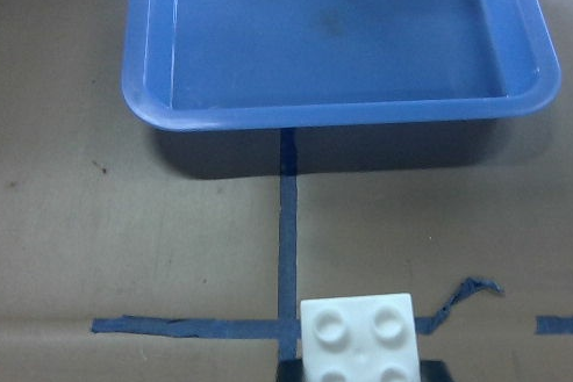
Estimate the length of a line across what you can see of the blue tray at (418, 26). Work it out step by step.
Real span: about 26.3 cm
Edge pixels: (128, 25), (545, 25)
Span in the image = 545 - 128 = 417 px
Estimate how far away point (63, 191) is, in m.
0.313
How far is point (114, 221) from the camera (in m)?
0.306
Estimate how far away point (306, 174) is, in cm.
32.5
